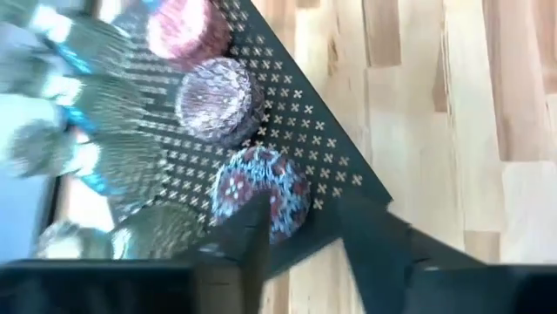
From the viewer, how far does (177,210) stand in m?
0.215

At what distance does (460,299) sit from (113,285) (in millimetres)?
51

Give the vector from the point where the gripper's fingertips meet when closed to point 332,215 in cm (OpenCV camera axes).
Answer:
(2.3, 1.7, 7.3)

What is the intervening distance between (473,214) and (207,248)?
0.299 metres

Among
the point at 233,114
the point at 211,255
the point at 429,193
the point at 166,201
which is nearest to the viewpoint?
the point at 211,255

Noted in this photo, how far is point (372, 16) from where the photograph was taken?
337 mm

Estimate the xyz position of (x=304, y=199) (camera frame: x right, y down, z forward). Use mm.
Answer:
(15, 25, 178)

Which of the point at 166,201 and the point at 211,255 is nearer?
the point at 211,255

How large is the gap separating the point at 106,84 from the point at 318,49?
0.236m

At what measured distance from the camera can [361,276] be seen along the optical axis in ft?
0.279

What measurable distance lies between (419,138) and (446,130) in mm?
27

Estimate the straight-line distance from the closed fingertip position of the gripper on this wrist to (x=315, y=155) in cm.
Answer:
8.6

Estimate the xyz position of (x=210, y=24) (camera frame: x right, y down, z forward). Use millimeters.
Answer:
(-52, -100, 209)

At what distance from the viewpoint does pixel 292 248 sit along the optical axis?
0.612ft

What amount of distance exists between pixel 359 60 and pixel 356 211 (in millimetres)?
290

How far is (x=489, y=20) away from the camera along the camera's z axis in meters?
0.297

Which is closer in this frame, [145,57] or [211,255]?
[211,255]

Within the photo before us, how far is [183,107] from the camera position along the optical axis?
18.7 cm

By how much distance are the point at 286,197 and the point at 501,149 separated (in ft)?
0.809

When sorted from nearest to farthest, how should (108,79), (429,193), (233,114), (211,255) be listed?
(211,255), (233,114), (108,79), (429,193)

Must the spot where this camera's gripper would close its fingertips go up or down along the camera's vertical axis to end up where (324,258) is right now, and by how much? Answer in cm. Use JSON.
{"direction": "down", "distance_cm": 9.0}

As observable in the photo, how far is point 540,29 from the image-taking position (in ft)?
0.926

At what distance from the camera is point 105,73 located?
255mm

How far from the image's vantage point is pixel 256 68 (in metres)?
0.215

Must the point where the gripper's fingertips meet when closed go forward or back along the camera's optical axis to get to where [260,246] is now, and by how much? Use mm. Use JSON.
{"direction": "back", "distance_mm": 27}

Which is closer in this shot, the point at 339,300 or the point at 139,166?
the point at 139,166

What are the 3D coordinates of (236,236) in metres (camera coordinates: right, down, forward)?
(-0.011, 0.019, 0.070)
